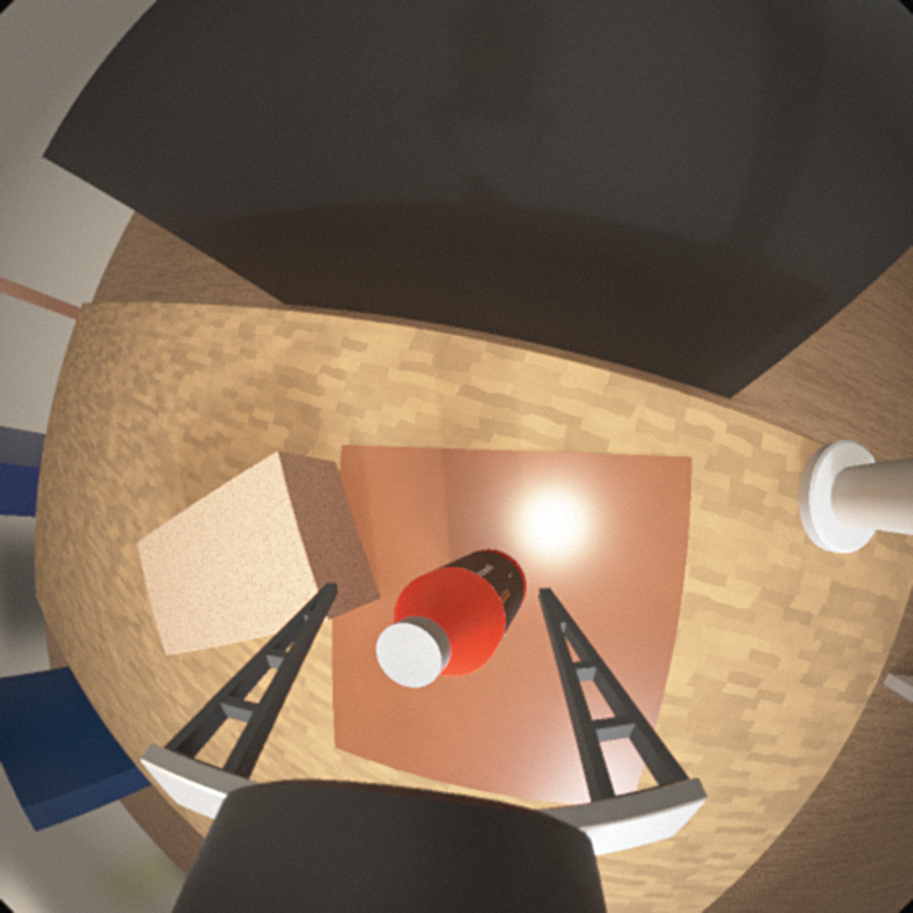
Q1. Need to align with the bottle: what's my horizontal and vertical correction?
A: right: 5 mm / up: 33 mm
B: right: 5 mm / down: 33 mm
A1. B

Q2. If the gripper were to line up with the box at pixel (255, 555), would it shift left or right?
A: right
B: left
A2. B

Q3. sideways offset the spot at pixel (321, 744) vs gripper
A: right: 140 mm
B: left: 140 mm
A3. B

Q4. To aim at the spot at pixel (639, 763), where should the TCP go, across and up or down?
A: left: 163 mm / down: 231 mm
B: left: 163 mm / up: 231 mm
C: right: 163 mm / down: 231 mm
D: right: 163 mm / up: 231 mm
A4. C

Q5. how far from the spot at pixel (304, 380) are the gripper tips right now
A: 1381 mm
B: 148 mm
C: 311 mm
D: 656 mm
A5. C

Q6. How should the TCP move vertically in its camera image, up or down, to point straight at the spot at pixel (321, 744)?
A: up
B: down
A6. B

